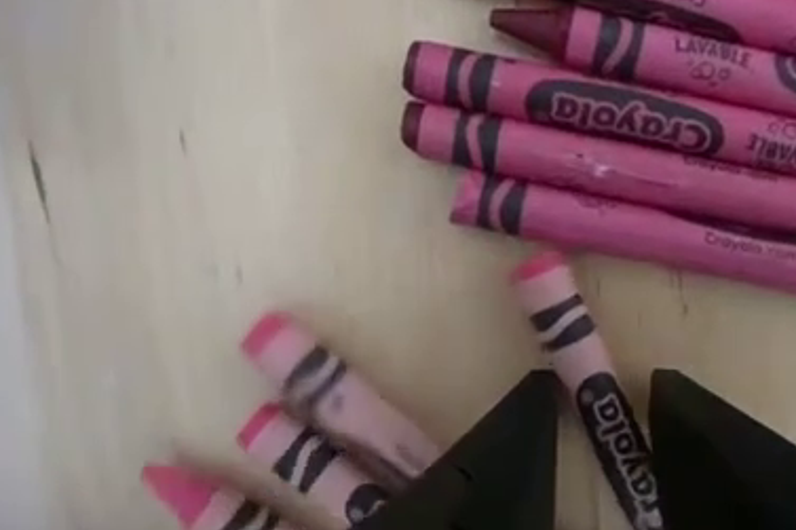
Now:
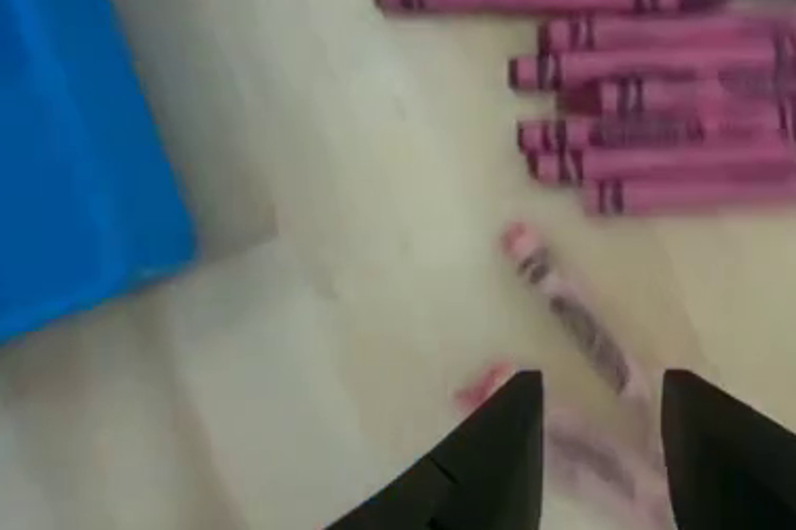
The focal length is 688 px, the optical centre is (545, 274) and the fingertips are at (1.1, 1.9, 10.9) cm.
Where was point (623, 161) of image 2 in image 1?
[563, 154]
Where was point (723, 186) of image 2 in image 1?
[698, 239]
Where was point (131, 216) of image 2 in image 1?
out of view
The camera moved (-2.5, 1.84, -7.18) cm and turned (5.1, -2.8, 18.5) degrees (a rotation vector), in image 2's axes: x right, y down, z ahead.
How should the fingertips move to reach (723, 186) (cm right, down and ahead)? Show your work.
Same point in image 1: (698, 239)
Lens distortion: small
With the camera's turn undone = (698, 239) rotated by (-5.1, 2.8, -18.5) degrees = (723, 247)
Disparity in y = 247 - 186 = 61 px
Pixels from centre = 247 - 274 = -27 px
Depth = (focal length * move down - pixels from centre * move ahead) / disparity = (688 * 1.84 - (-27) * (-7.18)) / 61 = (1265.92 - 193.86) / 61 = 1072.06 / 61 = 17.6 cm
Right of the camera = (x - centre x) * depth / focal length = (723 - 545) * 17.6 / 688 = 4.6 cm
Down from the camera = (y - centre y) * depth / focal length = (186 - 274) * 17.6 / 688 = -2.3 cm
Offset = (right, down, depth) - fingertips = (4.6, -2.3, 17.6) - (1.1, 1.9, 10.9) = (3.5, -4.2, 6.7) cm
If I closed now, would that point be between the fingertips? no
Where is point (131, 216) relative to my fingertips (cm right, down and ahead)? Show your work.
Same point in image 1: out of view, so can't triangulate
Depth ≈ 14.9 cm
Right of the camera = (x - centre x) * depth / focal length = (131 - 545) * 14.9 / 688 = -9.0 cm
Down from the camera = (y - centre y) * depth / focal length = (216 - 274) * 14.9 / 688 = -1.3 cm
Offset = (right, down, depth) - fingertips = (-9.0, -1.3, 14.9) - (1.1, 1.9, 10.9) = (-10.1, -3.2, 4.0) cm
If I closed now, would that point be between the fingertips? no
